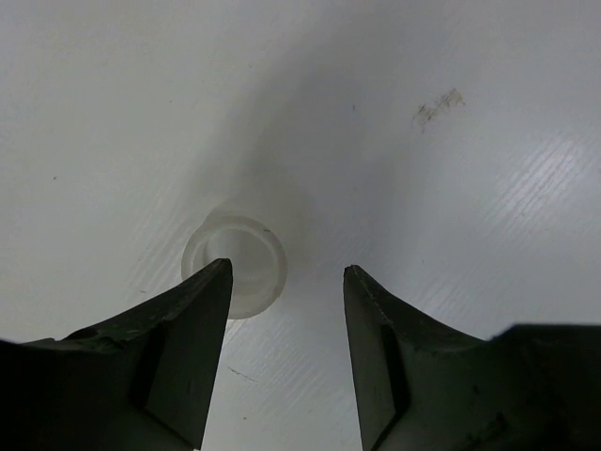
Query: Let me know the depth of pixel (315, 276). Measure in cm.
Result: 19 centimeters.
Query: Please compute the straight-line distance between pixel (250, 327) and pixel (136, 301). Measure in cm.
Result: 6 centimeters.
Query: Estimate how far from the lens pixel (136, 301) is. Measure in cm.
Result: 19 centimeters.
